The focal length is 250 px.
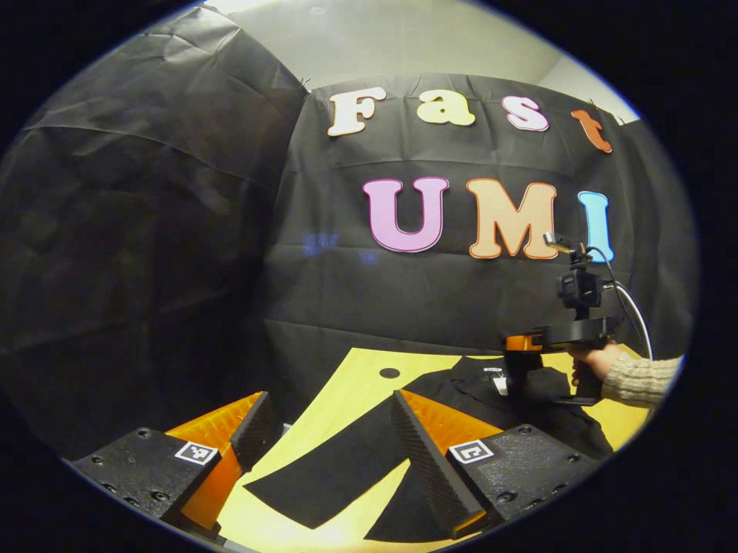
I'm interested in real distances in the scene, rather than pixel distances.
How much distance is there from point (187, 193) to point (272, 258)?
1.616 feet

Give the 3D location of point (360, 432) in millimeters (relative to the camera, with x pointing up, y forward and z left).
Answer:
(-294, 330, 3)

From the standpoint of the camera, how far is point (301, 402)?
0.926 m

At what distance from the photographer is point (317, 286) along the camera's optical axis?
2.958 feet

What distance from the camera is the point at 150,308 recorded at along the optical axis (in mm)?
313

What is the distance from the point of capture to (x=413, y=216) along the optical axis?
804 mm

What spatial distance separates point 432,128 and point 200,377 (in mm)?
1185

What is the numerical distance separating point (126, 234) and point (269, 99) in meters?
0.780

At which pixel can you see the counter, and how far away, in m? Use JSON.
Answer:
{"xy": [340, 384], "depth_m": 0.486}

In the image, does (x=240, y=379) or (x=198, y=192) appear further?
(x=240, y=379)

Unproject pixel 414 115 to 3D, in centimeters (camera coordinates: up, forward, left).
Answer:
(72.3, 76.0, -21.4)

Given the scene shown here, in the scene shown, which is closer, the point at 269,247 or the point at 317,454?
the point at 317,454

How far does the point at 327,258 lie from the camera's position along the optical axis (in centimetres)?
89.6

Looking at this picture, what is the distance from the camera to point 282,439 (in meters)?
0.292

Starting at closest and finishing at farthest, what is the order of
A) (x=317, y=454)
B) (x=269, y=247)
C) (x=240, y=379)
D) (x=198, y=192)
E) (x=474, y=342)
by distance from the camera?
(x=317, y=454), (x=198, y=192), (x=240, y=379), (x=474, y=342), (x=269, y=247)

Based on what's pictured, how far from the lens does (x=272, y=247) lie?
863 millimetres

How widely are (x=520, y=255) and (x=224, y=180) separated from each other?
917 millimetres

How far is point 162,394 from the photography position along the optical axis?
12.16 inches
